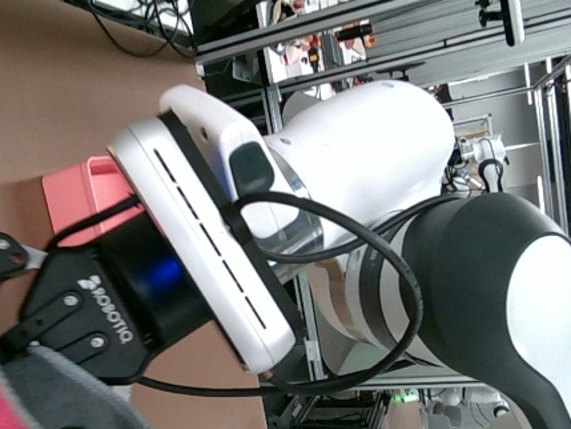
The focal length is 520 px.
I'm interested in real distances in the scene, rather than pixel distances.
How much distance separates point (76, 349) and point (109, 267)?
4.2 cm

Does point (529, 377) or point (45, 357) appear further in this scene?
point (529, 377)

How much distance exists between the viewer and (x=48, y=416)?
210 mm

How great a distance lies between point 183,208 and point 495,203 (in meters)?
0.196

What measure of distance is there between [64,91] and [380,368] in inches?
31.23

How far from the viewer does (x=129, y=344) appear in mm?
245

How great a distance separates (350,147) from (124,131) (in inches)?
5.55

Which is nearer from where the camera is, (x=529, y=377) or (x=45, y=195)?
(x=529, y=377)

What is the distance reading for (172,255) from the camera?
9.93 inches

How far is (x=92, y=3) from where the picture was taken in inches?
40.09

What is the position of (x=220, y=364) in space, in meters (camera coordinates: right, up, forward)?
(-0.165, -0.379, 1.277)

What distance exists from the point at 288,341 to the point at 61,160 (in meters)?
0.738

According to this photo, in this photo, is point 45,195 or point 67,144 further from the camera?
point 67,144

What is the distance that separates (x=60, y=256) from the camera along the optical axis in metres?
0.242

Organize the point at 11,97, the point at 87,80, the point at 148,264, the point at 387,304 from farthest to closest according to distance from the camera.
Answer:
1. the point at 87,80
2. the point at 11,97
3. the point at 387,304
4. the point at 148,264

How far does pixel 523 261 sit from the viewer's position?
293mm

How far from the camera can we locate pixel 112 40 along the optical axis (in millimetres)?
1060

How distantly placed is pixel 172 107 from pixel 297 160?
7.6 cm

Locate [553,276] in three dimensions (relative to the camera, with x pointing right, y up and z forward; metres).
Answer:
(0.153, -0.036, 0.300)

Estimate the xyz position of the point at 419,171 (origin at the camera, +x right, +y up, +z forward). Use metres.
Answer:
(0.089, 0.028, 0.349)

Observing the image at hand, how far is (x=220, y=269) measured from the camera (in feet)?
0.769

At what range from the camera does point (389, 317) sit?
0.340 metres

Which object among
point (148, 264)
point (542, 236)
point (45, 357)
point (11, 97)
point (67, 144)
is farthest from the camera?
point (67, 144)
